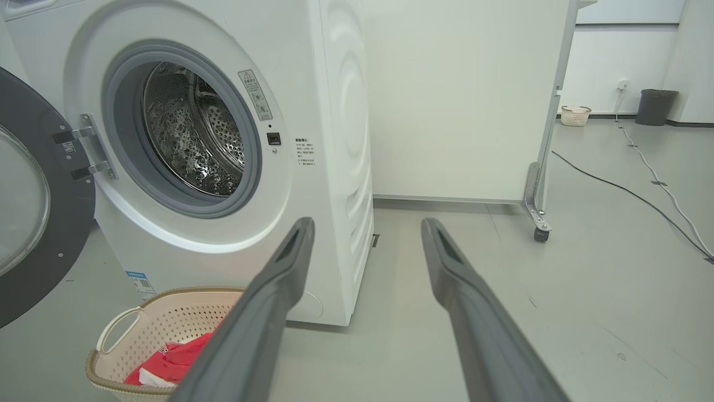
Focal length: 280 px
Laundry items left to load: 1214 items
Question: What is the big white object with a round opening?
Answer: It is a front-loading washing machine.

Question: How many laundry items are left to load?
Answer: 1214 items

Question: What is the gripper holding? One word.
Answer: Nothing

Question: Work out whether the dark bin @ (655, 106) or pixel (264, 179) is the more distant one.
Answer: the dark bin @ (655, 106)

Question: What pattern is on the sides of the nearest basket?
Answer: Rows of small holes

